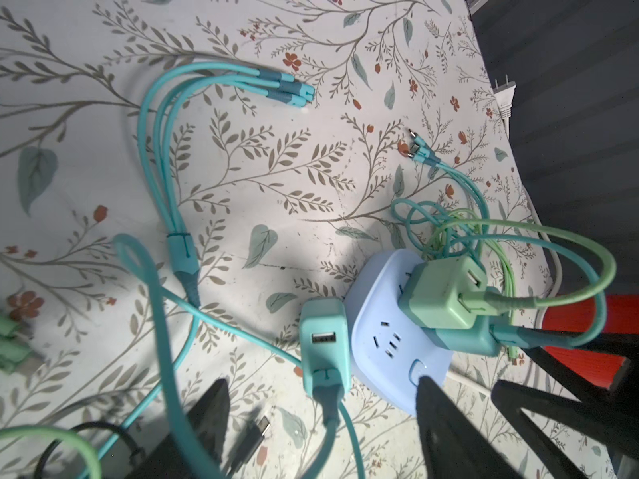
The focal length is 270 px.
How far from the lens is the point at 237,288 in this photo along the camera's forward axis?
17.6 cm

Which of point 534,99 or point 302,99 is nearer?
point 302,99

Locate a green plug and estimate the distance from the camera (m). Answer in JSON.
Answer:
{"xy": [441, 294], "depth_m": 0.167}

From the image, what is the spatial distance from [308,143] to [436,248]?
156 millimetres

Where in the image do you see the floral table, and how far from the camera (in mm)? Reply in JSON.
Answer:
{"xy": [270, 145], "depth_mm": 201}

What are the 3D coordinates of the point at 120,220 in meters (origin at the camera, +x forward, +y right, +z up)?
(0.151, -0.111, 0.010)

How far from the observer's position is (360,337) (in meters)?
0.18

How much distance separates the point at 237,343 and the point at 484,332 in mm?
156

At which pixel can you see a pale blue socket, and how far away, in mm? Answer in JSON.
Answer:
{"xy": [378, 319], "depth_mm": 189}

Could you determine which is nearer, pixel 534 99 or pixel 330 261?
pixel 330 261

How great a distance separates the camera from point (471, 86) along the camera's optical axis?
0.34m

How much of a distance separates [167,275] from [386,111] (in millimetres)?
233

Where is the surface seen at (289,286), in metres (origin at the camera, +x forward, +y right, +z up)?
(0.193, -0.021, -0.032)

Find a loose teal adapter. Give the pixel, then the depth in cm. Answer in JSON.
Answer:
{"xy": [324, 339], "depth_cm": 14.4}

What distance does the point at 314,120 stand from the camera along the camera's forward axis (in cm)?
22.2

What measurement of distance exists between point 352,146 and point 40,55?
0.20 meters

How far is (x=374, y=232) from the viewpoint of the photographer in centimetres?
23.8

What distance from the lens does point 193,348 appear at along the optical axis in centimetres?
16.0

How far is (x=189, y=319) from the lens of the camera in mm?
161

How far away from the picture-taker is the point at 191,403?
6.14 inches

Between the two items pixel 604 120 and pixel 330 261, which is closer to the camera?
pixel 330 261

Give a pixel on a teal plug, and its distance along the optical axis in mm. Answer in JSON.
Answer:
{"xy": [463, 339], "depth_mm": 179}
